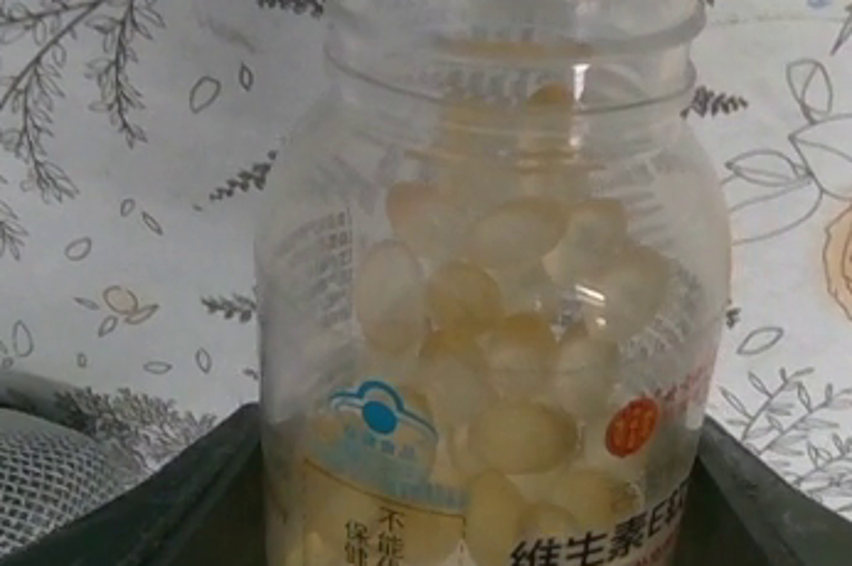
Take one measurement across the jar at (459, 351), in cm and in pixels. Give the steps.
Real span: about 4.6 cm
Opposite edges: (262, 351), (715, 351)
Apparent span = 715 - 262 = 453 px
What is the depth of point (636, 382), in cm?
10.0
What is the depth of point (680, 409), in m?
0.11
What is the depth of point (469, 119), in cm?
9.0
